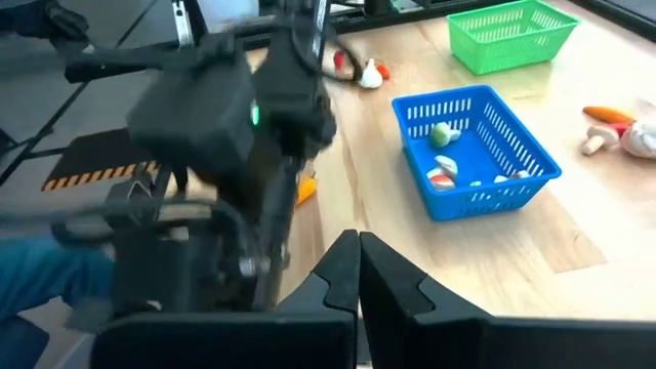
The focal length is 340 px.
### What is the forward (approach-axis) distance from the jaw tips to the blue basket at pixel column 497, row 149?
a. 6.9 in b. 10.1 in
b

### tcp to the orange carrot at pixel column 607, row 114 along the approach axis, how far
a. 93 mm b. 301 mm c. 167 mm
b

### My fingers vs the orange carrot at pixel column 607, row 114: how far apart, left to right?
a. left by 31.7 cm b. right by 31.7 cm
b

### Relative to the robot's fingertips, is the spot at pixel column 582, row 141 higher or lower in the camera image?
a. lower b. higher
b

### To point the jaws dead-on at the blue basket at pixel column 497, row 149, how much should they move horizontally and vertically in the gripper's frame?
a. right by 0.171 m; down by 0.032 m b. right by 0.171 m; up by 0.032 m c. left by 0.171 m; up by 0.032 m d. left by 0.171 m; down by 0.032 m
a

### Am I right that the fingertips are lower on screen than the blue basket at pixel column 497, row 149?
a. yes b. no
a

